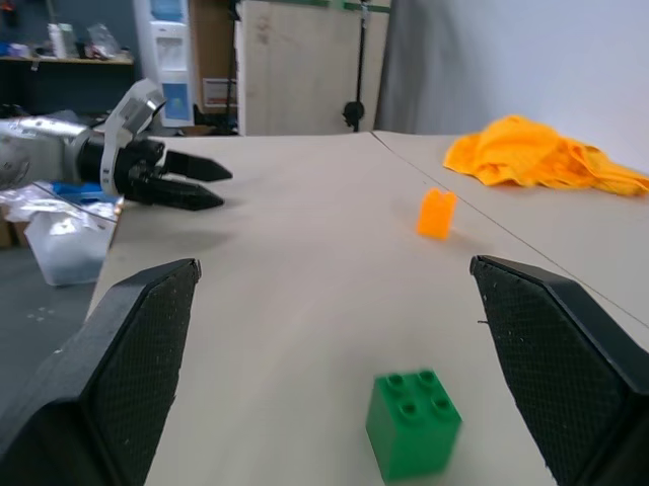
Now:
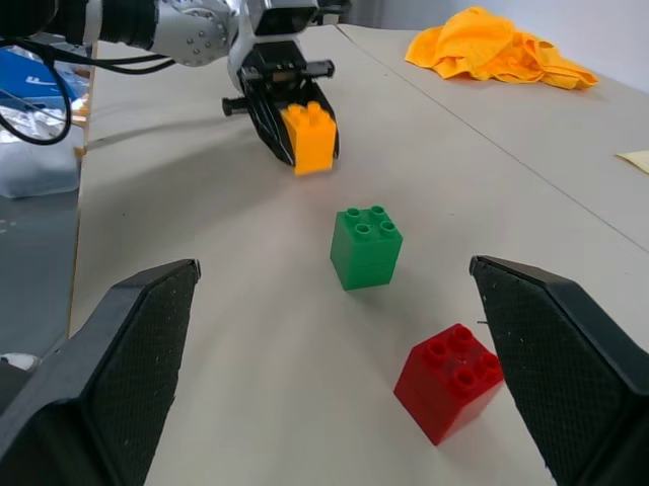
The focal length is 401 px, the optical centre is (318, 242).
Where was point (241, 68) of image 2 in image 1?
moved
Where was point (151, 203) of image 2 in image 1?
hidden
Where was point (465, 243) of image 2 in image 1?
hidden
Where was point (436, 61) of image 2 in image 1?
[477, 167]
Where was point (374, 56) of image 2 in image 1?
[411, 162]
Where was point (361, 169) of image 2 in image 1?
[398, 295]
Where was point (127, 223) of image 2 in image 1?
hidden
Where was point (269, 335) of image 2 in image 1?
out of view
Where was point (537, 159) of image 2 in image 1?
[607, 282]
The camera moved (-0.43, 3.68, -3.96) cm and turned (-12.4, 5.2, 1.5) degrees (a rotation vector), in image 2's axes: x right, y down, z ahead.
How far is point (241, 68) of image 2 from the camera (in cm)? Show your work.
Same point in image 1: it moved, so can't triangulate
Estimated depth ≈ 33.8 cm
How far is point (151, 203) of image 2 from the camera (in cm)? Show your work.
Same point in image 1: hidden, so can't triangulate
Estimated depth ≈ 29.1 cm
